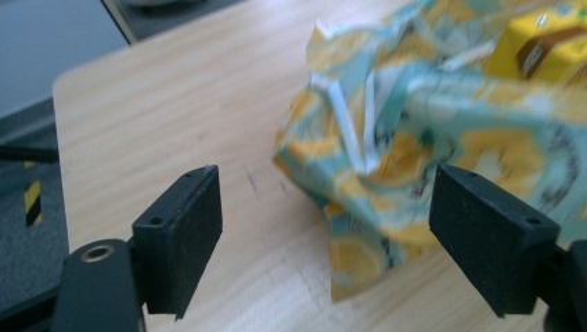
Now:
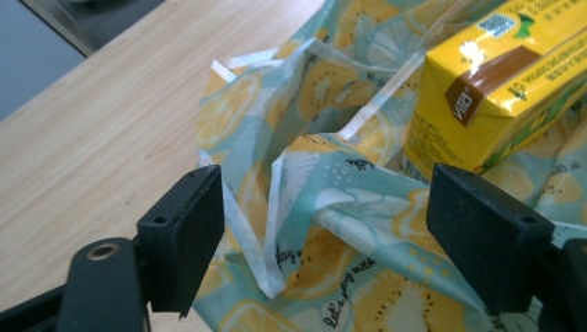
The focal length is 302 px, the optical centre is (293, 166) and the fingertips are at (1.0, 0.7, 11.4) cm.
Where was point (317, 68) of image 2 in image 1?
[408, 38]
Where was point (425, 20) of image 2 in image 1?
[499, 24]
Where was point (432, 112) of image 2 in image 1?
[501, 74]
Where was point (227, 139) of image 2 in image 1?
[342, 65]
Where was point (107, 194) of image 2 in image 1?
[182, 129]
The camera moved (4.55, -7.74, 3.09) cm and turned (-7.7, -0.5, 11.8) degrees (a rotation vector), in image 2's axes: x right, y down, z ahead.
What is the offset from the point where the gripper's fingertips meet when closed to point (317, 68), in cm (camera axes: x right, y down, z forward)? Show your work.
Same point in image 1: (408, 38)
Lens distortion: small
With the camera's turn undone = (408, 38) rotated by (7.7, 0.5, -11.8) degrees = (385, -37)
Disparity in y = -37 - 68 = -105 px
Pixels from centre = -37 - 166 = -203 px
Depth = (focal length · move down - pixels from centre · move ahead) / disparity = (302 · (-7.74) - (-203) · 3.09) / (-105) = (-2337.48 - (-627.27)) / (-105) = -1710.21 / (-105) = 16.3 cm
Right of the camera = (x - centre x) · depth / focal length = (317 - 293) · 16.3 / 302 = 1.3 cm
Down from the camera = (y - centre y) · depth / focal length = (68 - 166) · 16.3 / 302 = -5.3 cm
Offset = (right, down, depth) - fingertips = (1.3, -5.3, 16.3) - (1.0, 0.7, 11.4) = (0.3, -6.0, 4.9) cm
Would closing now pinch that exact spot? no
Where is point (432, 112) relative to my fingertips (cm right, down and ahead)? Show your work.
Same point in image 1: (501, 74)
Lens distortion: small
With the camera's turn undone = (501, 74) rotated by (7.7, 0.5, -11.8) degrees = (489, -18)
Disparity in y = -18 - 112 = -130 px
Pixels from centre = -18 - 166 = -184 px
Depth = (focal length · move down - pixels from centre · move ahead) / disparity = (302 · (-7.74) - (-184) · 3.09) / (-130) = (-2337.48 - (-568.56)) / (-130) = -1768.92 / (-130) = 13.6 cm
Right of the camera = (x - centre x) · depth / focal length = (432 - 293) · 13.6 / 302 = 6.3 cm
Down from the camera = (y - centre y) · depth / focal length = (112 - 166) · 13.6 / 302 = -2.4 cm
Offset = (right, down, depth) - fingertips = (6.3, -2.4, 13.6) - (1.0, 0.7, 11.4) = (5.3, -3.1, 2.2) cm
Would closing now pinch that exact spot? no
